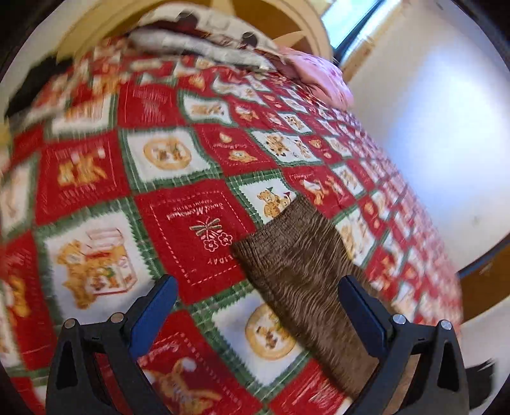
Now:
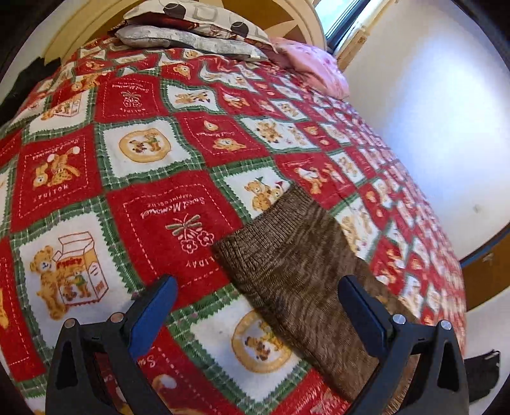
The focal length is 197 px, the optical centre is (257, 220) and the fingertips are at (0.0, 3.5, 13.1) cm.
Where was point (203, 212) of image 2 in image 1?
[222, 216]
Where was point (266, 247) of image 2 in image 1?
[277, 249]
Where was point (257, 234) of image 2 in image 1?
[269, 238]
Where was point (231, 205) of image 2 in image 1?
[246, 211]
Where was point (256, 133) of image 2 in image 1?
[266, 146]
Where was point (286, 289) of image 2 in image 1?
[293, 286]
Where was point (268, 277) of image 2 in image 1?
[278, 274]
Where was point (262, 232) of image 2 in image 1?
[273, 236]
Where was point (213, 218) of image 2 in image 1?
[230, 222]
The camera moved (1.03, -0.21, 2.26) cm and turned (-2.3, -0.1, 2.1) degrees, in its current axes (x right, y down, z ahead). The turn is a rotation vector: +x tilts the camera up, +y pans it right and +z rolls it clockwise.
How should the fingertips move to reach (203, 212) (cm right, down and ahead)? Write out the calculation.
Match in image 1: (222, 216)
Lens distortion: small
With the camera's turn undone = (222, 216) rotated by (2.3, 0.1, -2.1) degrees = (222, 209)
Shift in x = 222 − 203 = 19 px
Pixels from centre = 222 − 257 = -35 px
Depth = (focal length × move right − pixels from centre × move ahead) ÷ shift = (197 × 1.03 − (-35) × 2.26) ÷ 19 = (202.91 − (-79.1)) ÷ 19 = 282.01 ÷ 19 = 14.8 cm
Right of the camera = (x − centre x) × depth ÷ focal length = (203 − 257) × 14.8 ÷ 197 = -4.1 cm
Down from the camera = (y − centre y) × depth ÷ focal length = (212 − 220) × 14.8 ÷ 197 = -0.6 cm
From the fingertips = (right, down, depth) − fingertips = (-4.1, -0.6, 14.8) − (0.0, 3.5, 13.1) = (-4.1, -4.1, 1.7) cm
Would the fingertips close on that exact spot? no
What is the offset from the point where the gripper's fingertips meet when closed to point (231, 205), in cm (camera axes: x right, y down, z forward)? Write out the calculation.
Match in image 1: (246, 211)
Lens distortion: small
With the camera's turn undone = (246, 211) rotated by (2.3, 0.1, -2.1) degrees = (246, 203)
Shift in x = 246 − 231 = 15 px
Pixels from centre = 246 − 257 = -11 px
Depth = (focal length × move right − pixels from centre × move ahead) ÷ shift = (197 × 1.03 − (-11) × 2.26) ÷ 15 = (202.91 − (-24.86)) ÷ 15 = 227.77 ÷ 15 = 15.2 cm
Right of the camera = (x − centre x) × depth ÷ focal length = (231 − 257) × 15.2 ÷ 197 = -2.0 cm
Down from the camera = (y − centre y) × depth ÷ focal length = (205 − 220) × 15.2 ÷ 197 = -1.2 cm
From the fingertips = (right, down, depth) − fingertips = (-2.0, -1.2, 15.2) − (0.0, 3.5, 13.1) = (-2.0, -4.7, 2.1) cm
Would the fingertips close on that exact spot? no
